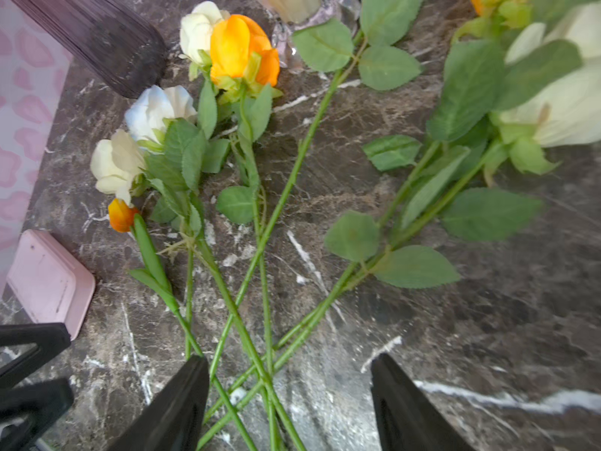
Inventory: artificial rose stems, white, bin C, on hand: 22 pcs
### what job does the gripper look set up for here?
It looks like picking up the loose flower stems, probably to arrange them.

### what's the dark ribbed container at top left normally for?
Holding flowers, as a vase

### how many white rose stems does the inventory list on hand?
22 pcs

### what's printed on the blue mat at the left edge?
It's pink, not blue, with heart shapes

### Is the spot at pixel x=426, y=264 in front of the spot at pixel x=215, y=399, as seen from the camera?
Yep

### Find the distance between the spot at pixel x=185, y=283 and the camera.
26.9 cm

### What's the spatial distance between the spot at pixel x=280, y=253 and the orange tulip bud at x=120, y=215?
21.0 cm

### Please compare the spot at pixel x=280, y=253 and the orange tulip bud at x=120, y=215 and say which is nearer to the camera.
The spot at pixel x=280, y=253

